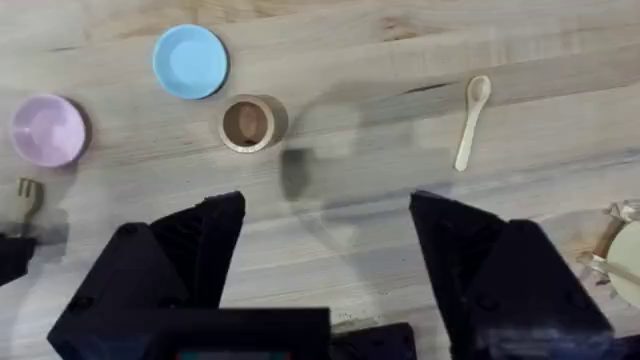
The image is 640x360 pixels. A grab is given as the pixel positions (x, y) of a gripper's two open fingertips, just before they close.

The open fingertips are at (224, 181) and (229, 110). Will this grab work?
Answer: No

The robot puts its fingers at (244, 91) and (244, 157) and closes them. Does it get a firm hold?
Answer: Yes

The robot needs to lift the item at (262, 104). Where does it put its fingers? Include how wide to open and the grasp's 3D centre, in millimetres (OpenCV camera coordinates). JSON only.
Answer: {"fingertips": [[252, 161], [259, 88]], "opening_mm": 78, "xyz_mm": [-73, -52, 388]}

